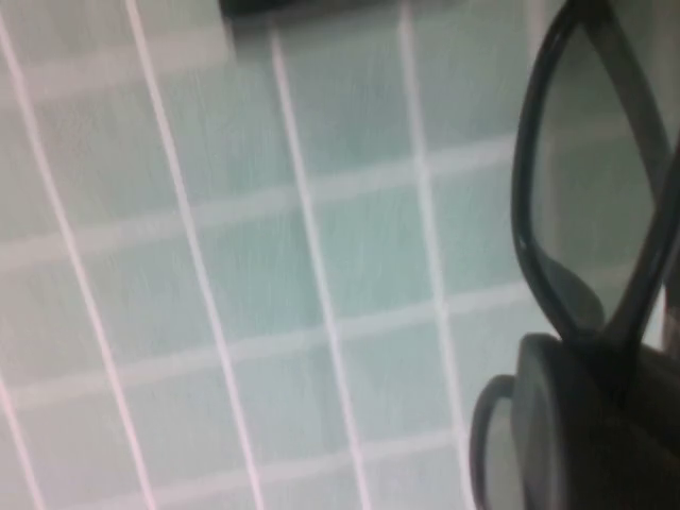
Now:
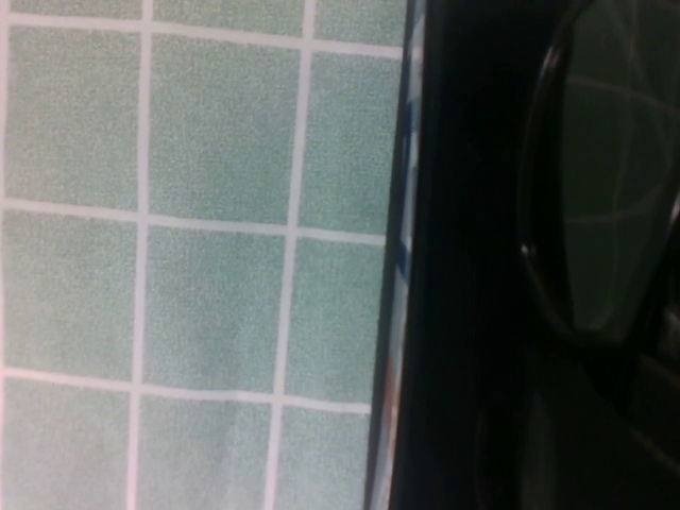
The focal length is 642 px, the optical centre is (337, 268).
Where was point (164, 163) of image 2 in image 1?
out of view
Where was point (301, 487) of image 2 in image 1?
[177, 80]
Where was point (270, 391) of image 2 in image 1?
[121, 0]
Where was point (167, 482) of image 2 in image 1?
[66, 115]
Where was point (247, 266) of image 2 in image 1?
out of view
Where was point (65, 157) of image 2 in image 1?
out of view
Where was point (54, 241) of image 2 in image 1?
out of view
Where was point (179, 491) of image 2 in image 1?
[78, 119]
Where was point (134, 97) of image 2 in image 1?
out of view
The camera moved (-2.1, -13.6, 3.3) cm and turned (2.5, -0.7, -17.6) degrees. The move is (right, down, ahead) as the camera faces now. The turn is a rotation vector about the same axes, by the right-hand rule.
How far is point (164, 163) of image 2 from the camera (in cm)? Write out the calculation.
In image 1: out of view, so can't triangulate
Estimated depth ≈ 18.3 cm
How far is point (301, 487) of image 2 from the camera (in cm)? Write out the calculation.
In image 1: (177, 80)
Lens distortion: small
Corrected for the turn = (177, 80) rotated by (-2.5, 0.7, 17.6) degrees = (246, 72)
Disparity in y = 72 - 487 = -415 px
Pixels from centre = 72 - 268 = -196 px
Depth = (focal length * move down - pixels from centre * move ahead) / disparity = (642 * (-13.6) - (-196) * 3.3) / (-415) = (-8731.2 - (-646.8)) / (-415) = -8084.4 / (-415) = 19.5 cm
